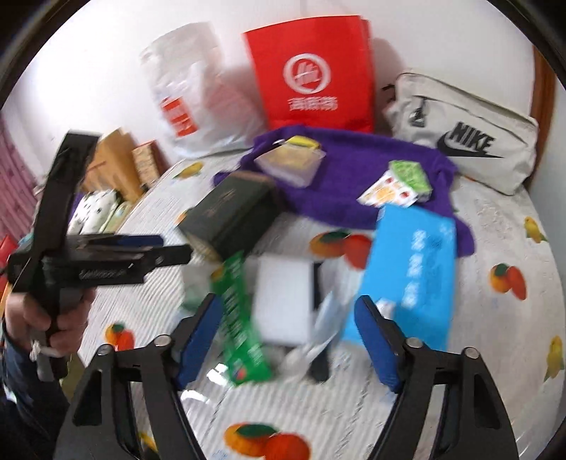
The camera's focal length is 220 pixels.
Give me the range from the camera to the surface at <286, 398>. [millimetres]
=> 162 millimetres.
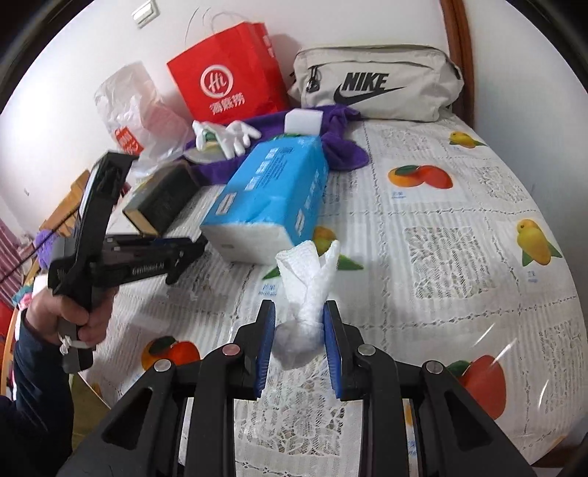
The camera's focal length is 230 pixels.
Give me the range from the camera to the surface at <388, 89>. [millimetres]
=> 321 millimetres.
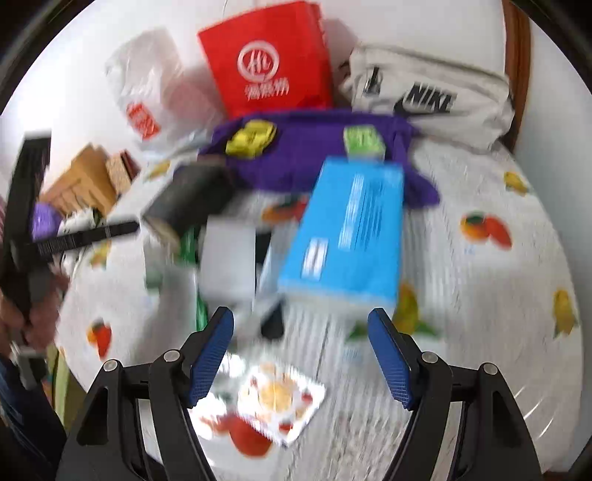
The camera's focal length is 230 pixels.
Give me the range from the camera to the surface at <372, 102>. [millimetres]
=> 338 millimetres.
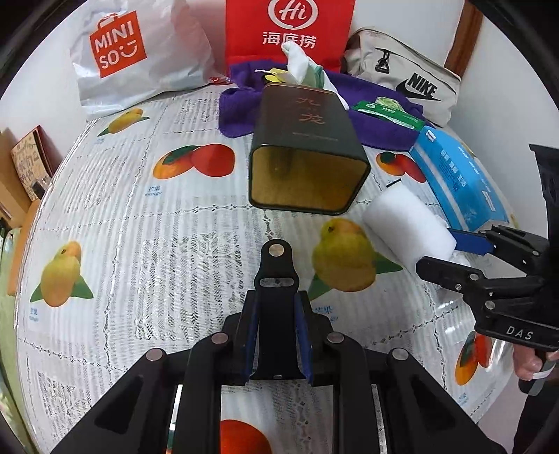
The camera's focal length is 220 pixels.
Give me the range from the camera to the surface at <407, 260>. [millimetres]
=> 152 millimetres.
